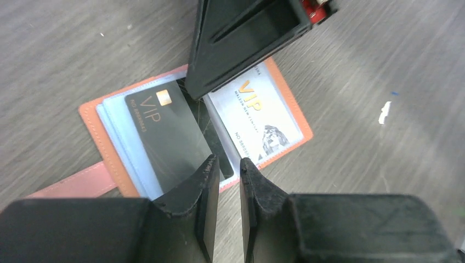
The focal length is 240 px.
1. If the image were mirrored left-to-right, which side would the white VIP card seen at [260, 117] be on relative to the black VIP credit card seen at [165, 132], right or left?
Left.
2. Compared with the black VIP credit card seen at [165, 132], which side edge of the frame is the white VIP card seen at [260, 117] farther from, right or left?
Left.
